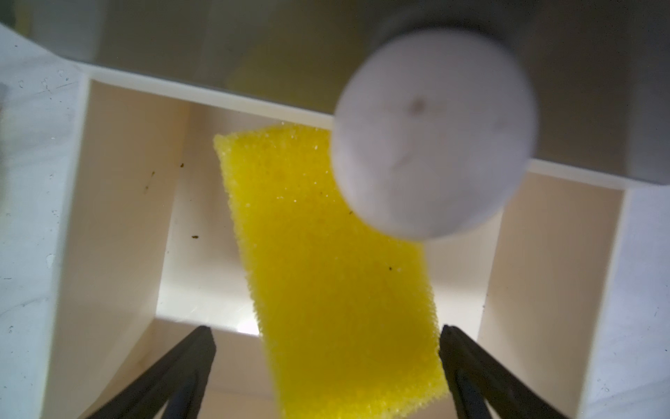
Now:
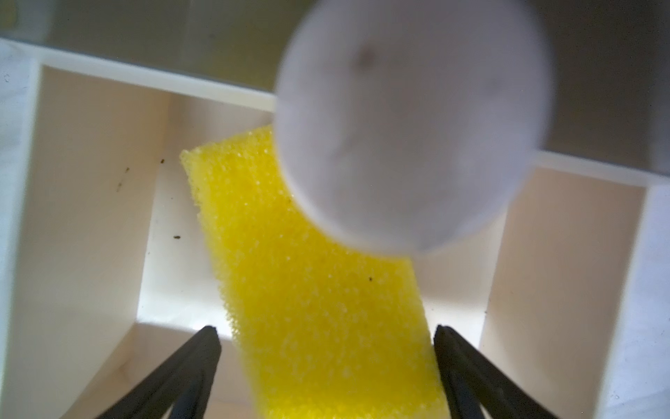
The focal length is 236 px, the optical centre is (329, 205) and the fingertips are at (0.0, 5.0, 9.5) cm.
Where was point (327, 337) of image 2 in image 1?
[350, 324]
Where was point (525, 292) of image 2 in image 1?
[520, 286]
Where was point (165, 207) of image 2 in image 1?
[184, 208]
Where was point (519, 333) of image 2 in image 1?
[515, 324]
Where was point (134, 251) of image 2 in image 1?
[155, 250]
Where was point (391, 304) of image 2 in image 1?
[407, 291]
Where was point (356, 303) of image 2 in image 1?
[377, 291]
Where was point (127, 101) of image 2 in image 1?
[155, 111]
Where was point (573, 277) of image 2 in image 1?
[562, 271]
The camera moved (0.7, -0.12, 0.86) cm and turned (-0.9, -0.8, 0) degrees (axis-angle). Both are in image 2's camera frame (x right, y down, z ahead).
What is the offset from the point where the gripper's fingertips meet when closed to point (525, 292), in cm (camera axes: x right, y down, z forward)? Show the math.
Same point in image 1: (520, 286)
Lens distortion: small
Corrected for the turn = (520, 286) rotated by (0.9, 0.8, 0) degrees = (524, 283)
Disparity in y = 283 − 292 = -9 px, too small to triangulate
Depth ≈ 10.9 cm
Right of the camera ≈ 9.1 cm
Down from the camera ≈ 3.8 cm
Offset = (right, down, depth) − fingertips = (9.1, 3.8, 10.9) − (0.0, 5.0, 9.5) = (9.1, -1.2, 1.4) cm
Between the fingers? no
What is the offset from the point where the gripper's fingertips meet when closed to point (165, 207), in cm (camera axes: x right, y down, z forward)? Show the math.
Same point in image 1: (184, 208)
Lens distortion: small
Corrected for the turn = (184, 208) rotated by (0.9, 0.8, 0) degrees = (189, 204)
Disparity in x = 189 − 165 = 24 px
Pixels from centre = 189 − 329 = -140 px
Depth = (focal length × move right − pixels from centre × move ahead) / disparity = (236 × 0.7 − (-140) × 0.86) / 24 = (165.2 − (-120.4)) / 24 = 285.6 / 24 = 11.9 cm
Right of the camera = (x − centre x) × depth / focal length = (165 − 329) × 11.9 / 236 = -8.3 cm
Down from the camera = (y − centre y) × depth / focal length = (207 − 205) × 11.9 / 236 = 0.1 cm
Offset = (right, down, depth) − fingertips = (-8.3, 0.1, 11.9) − (0.0, 5.0, 9.5) = (-8.3, -4.9, 2.4) cm
Between the fingers? no
